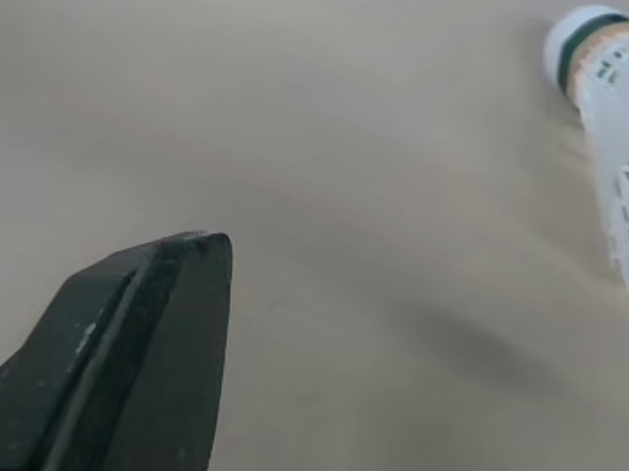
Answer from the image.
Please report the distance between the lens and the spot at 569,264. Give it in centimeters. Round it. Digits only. 14
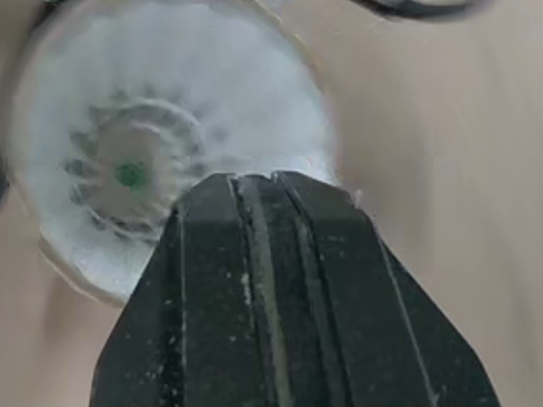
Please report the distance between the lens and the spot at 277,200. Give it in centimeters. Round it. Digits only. 8
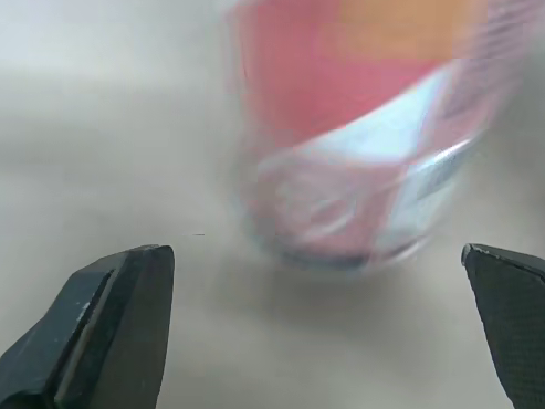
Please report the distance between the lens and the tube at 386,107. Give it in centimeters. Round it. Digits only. 9
